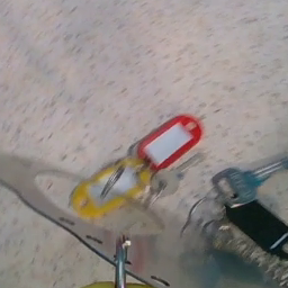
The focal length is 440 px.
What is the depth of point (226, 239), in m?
0.245
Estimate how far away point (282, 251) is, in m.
0.241
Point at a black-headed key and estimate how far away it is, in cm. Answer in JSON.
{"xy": [262, 226], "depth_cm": 24.7}
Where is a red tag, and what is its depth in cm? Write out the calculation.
Location: (168, 142)
Endpoints: (161, 127), (181, 155)
Apparent size = √((181 − 161)² + (155 − 127)²) = 34 px
Physical size ≈ 2.3 cm
Depth = focal length × physical size / apparent size = 440 × 2.3 / 34 = 29.8 cm
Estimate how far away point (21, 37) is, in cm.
31.7
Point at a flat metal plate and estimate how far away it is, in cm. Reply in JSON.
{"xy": [24, 189], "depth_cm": 26.1}
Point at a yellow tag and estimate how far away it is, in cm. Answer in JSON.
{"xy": [108, 189], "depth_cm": 26.0}
